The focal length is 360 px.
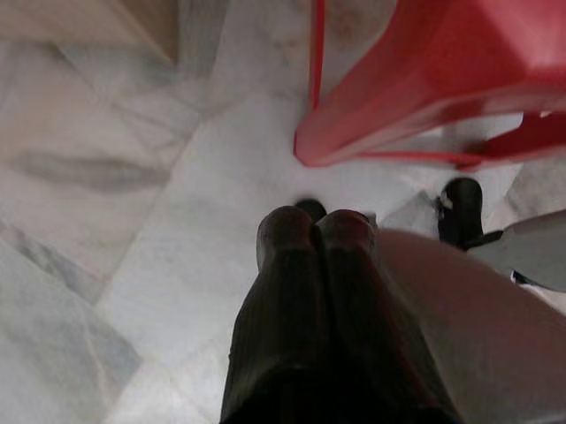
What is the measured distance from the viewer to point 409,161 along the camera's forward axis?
0.618 meters

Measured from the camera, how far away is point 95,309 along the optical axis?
2.109 ft

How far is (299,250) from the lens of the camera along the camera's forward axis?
7.5cm

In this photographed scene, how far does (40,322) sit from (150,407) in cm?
25.1

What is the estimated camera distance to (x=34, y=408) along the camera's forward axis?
2.186 ft

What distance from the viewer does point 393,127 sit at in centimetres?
27.1

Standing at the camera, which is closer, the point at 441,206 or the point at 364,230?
the point at 364,230

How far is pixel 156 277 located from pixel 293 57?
44.3 cm

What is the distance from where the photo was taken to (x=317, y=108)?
1.517ft

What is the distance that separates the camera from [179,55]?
59.6 cm

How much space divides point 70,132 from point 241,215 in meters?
0.320

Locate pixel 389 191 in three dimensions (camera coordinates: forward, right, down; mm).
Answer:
(623, 185, -29)

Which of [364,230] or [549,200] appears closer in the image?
[364,230]

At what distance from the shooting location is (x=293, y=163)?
0.613 metres

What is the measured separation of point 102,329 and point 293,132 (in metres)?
0.486

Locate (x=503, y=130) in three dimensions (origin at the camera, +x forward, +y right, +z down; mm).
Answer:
(620, 383, -134)

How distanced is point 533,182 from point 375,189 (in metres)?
0.286

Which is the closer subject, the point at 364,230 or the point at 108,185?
the point at 364,230

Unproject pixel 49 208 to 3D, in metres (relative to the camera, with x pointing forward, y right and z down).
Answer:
(0.625, -0.403, 0.001)

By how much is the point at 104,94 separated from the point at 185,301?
0.379 metres

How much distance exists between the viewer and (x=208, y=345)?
2.132 ft
